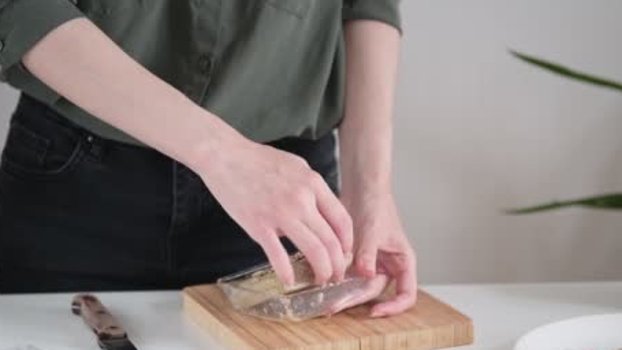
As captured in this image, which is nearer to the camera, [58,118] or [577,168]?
[58,118]

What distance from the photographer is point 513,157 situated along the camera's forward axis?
199cm

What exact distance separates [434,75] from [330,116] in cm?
63

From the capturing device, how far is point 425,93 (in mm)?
1900

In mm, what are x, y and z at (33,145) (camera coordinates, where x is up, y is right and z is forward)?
(37, -350, 1231)

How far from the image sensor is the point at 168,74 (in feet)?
3.91

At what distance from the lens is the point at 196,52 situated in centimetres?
118

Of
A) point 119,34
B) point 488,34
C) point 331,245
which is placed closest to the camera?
point 331,245

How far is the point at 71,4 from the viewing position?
1014 millimetres

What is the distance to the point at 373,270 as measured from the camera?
1.00 meters

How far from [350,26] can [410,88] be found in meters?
0.61

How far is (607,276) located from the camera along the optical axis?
6.90 feet

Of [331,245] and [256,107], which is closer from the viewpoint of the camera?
[331,245]

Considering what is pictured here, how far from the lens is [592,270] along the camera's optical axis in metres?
2.09

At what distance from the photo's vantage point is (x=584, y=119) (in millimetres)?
1992

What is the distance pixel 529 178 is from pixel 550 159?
57mm

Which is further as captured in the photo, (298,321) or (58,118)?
(58,118)

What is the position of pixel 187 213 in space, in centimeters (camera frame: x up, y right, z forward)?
(-5, -15, 122)

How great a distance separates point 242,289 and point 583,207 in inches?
48.8

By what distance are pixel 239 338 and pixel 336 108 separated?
1.55 ft

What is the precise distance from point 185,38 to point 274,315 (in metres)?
0.40

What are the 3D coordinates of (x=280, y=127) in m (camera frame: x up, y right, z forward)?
(0.06, -0.04, 1.24)

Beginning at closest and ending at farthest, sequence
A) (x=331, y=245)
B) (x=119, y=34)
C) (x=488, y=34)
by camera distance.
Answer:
(x=331, y=245) → (x=119, y=34) → (x=488, y=34)
